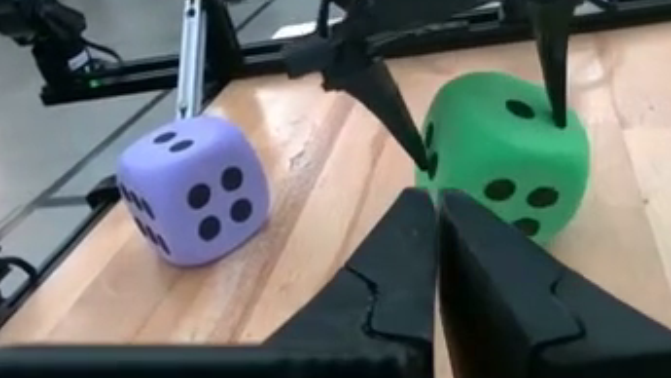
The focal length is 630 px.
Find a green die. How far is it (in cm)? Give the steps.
Pixel: (506, 158)
Edges: (428, 111), (586, 187)
Size in pixels = √((586 − 428)² + (187 − 111)²) = 175 px
True size ≈ 9.7 cm
Distance from the camera = focal length × true size / size in pixels = 630 × 9.7 / 175 = 34.9 cm
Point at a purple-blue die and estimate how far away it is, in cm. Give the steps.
Pixel: (191, 178)
Edges: (163, 127), (229, 249)
Size in pixels = √((229 − 163)² + (249 − 127)²) = 139 px
True size ≈ 9.8 cm
Distance from the camera = focal length × true size / size in pixels = 630 × 9.8 / 139 = 44.4 cm
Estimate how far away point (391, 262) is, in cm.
7.6
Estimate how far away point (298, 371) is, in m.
0.035
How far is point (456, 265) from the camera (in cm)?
8.6
